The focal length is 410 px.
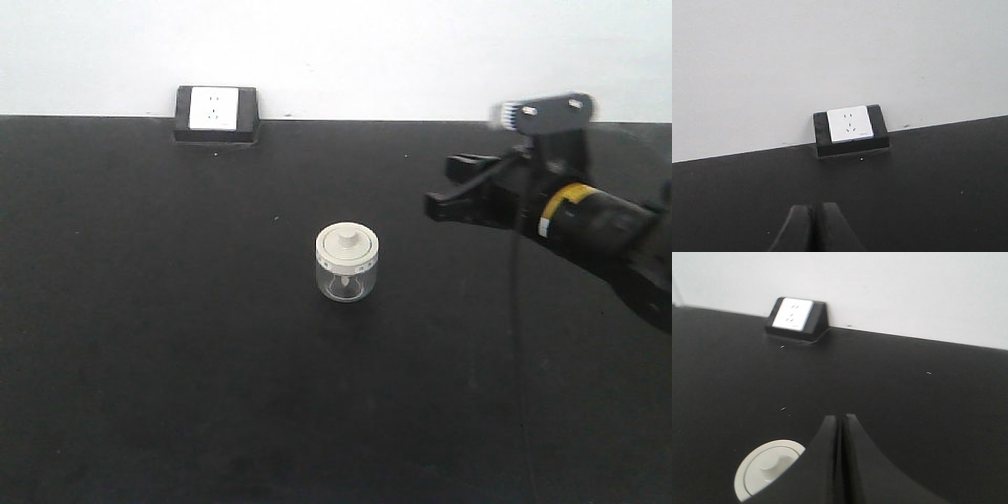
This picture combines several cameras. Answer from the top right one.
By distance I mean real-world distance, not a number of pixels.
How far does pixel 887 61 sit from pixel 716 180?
0.422m

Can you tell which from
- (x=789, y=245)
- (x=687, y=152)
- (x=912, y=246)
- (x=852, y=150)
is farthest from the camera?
(x=687, y=152)

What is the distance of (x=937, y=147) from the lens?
791 millimetres

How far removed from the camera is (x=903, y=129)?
90.5cm

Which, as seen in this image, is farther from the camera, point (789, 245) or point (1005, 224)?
point (1005, 224)

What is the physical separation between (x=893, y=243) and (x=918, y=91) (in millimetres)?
436

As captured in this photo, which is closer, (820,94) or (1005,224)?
(1005,224)

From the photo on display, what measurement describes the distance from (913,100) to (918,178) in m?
0.253

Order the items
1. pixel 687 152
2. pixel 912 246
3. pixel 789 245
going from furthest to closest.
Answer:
1. pixel 687 152
2. pixel 912 246
3. pixel 789 245

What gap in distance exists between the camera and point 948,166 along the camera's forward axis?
709mm

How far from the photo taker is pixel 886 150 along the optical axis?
2.642ft

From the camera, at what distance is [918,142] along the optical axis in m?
0.825

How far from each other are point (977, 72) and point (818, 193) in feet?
1.475

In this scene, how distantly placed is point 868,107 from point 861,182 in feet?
0.734

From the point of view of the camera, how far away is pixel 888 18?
0.827 m

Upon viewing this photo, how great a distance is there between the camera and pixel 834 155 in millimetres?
807

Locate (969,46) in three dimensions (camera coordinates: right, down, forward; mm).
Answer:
(267, -166, 865)

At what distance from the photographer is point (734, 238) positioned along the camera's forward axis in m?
0.569

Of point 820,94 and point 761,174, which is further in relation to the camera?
point 820,94

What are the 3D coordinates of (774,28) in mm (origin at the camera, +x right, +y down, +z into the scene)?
(-130, -197, 807)

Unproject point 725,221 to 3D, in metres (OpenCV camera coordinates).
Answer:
(-0.177, 0.146, 0.616)

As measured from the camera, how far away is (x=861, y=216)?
23.14 inches

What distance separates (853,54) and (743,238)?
1.457 ft
